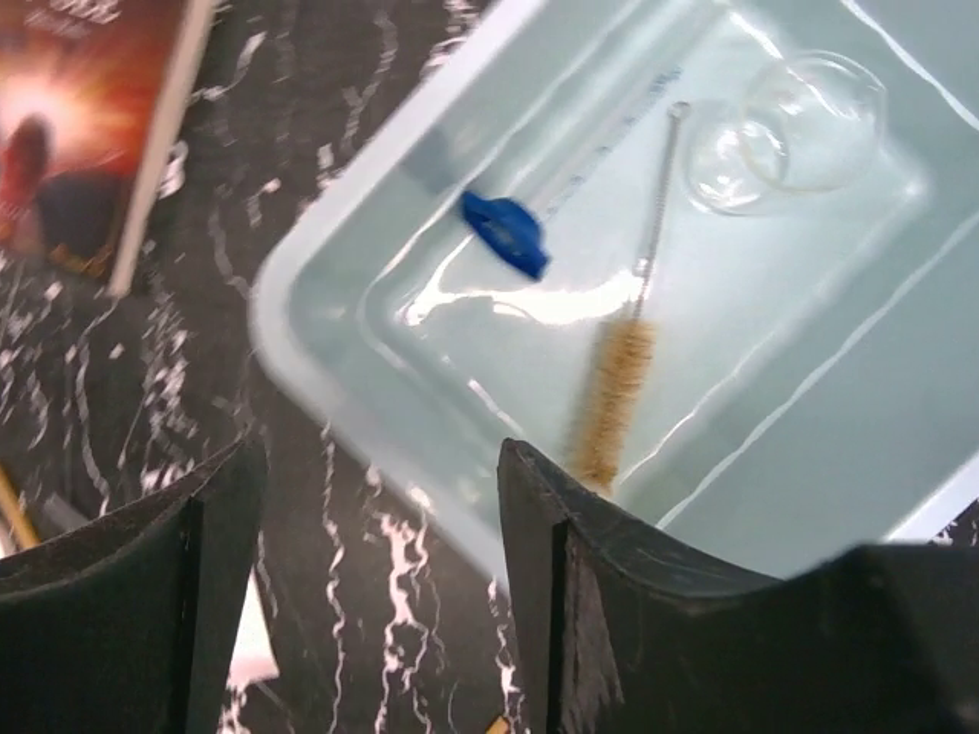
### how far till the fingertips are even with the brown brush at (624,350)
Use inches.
About 5.7 inches

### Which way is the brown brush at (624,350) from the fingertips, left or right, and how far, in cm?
12.0 centimetres to the right

